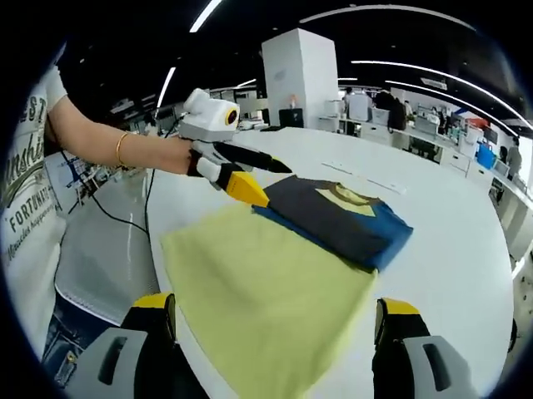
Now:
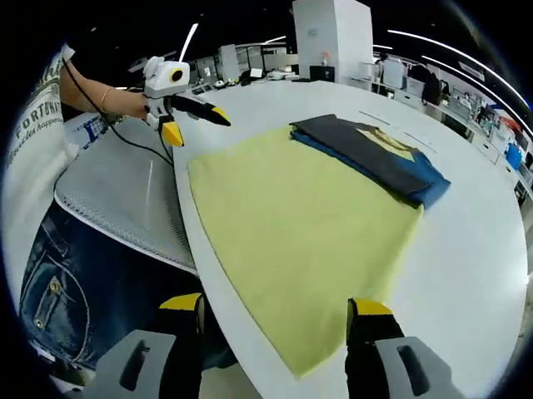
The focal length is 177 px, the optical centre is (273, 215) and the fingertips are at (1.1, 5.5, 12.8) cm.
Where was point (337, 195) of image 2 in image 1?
[292, 274]
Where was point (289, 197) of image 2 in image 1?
[249, 280]
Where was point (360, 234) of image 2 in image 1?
[311, 312]
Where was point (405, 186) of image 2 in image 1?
[360, 253]
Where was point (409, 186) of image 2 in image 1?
[364, 252]
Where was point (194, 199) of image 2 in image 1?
[170, 281]
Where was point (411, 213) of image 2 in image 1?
[365, 279]
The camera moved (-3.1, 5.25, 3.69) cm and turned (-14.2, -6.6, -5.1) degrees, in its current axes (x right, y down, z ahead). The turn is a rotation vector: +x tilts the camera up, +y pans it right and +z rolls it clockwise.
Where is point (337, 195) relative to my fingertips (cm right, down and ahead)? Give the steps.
Same point in image 1: (292, 274)
Lens distortion: too large to triangulate
Estimated depth ~ 21.4 cm
Right of the camera ~ 8.2 cm
Down from the camera ~ -2.6 cm
From the fingertips = (right, down, depth) - fingertips = (8.2, -2.6, 21.4) - (1.1, 5.5, 12.8) = (7.1, -8.1, 8.6) cm
Would the fingertips close on that exact spot? no
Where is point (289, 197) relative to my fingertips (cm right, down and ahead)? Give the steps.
Same point in image 1: (249, 280)
Lens distortion: too large to triangulate
Estimated depth ~ 21.9 cm
Right of the camera = (x - centre x) * depth / focal length = (289 - 273) * 21.9 / 177 = 2.0 cm
Down from the camera = (y - centre y) * depth / focal length = (197 - 215) * 21.9 / 177 = -2.2 cm
From the fingertips = (right, down, depth) - fingertips = (2.0, -2.2, 21.9) - (1.1, 5.5, 12.8) = (0.9, -7.7, 9.1) cm
Would the fingertips close on that exact spot? no
